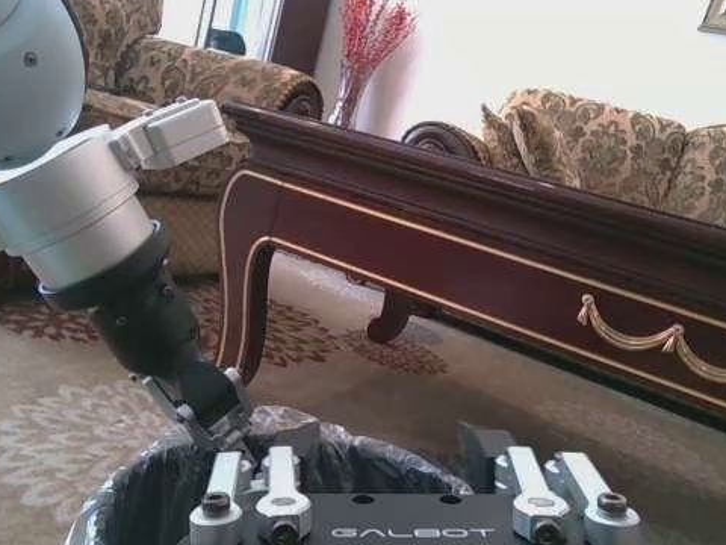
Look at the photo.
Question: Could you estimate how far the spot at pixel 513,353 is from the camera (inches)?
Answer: Its depth is about 77.5 in.

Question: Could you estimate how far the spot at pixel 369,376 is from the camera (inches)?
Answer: Its depth is about 54.7 in.

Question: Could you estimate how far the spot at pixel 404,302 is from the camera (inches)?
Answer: Its depth is about 66.0 in.

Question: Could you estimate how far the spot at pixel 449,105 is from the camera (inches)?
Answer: Its depth is about 118.1 in.

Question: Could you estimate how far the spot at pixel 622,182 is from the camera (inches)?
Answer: Its depth is about 92.5 in.

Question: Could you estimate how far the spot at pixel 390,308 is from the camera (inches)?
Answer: Its depth is about 65.9 in.

